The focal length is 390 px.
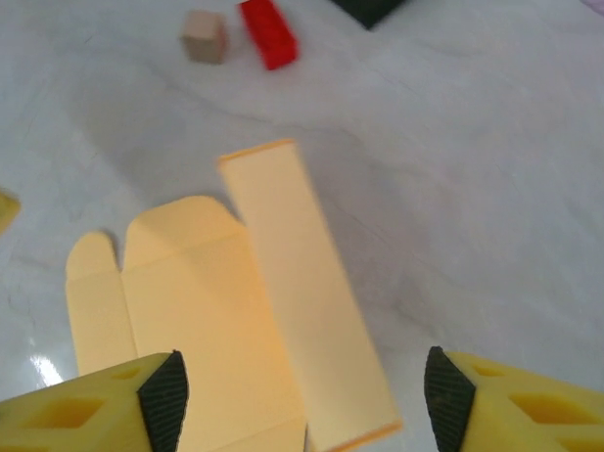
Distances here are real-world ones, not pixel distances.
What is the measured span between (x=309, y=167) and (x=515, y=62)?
217 mm

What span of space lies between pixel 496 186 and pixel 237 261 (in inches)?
8.51

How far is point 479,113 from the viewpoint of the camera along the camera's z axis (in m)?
0.333

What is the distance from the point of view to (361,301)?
28.2 cm

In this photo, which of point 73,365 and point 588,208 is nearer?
point 73,365

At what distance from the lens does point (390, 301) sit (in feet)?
0.926

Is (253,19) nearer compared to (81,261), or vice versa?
(81,261)

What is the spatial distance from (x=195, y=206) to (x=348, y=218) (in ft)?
0.396

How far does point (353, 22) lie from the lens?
1.194 feet

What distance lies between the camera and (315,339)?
172mm

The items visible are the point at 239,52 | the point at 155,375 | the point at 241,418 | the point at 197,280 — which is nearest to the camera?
the point at 155,375

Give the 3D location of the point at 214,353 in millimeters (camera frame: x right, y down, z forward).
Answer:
(-61, 90, 270)

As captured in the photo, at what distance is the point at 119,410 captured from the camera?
6.5cm

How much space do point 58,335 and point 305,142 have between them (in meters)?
0.239

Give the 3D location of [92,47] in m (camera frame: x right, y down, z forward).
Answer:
(-0.195, -0.167, 0.355)

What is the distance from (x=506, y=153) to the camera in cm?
32.1

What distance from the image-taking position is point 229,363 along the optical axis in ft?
0.879

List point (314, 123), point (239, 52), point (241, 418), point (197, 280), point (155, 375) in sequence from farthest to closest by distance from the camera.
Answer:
point (239, 52), point (314, 123), point (197, 280), point (241, 418), point (155, 375)

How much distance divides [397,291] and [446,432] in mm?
204

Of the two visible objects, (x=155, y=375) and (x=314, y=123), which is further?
(x=314, y=123)

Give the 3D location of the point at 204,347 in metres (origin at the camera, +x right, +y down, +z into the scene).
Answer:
(-0.069, 0.086, 0.271)

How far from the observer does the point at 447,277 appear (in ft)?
0.945

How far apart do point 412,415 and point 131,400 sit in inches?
9.35
